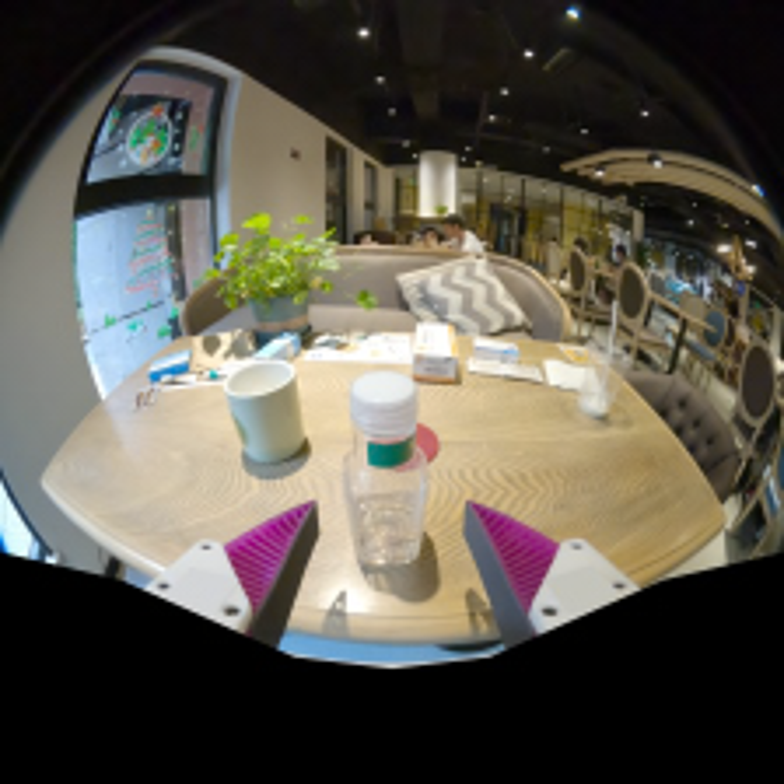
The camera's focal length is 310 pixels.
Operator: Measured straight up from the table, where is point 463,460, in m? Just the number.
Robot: 0.000
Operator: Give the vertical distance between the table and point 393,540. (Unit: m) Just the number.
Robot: 0.048
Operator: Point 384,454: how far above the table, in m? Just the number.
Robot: 0.126
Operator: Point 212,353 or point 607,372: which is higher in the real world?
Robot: point 607,372
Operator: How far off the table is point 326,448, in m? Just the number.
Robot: 0.000
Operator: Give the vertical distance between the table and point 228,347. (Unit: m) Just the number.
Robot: 0.021
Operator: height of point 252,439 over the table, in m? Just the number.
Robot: 0.039
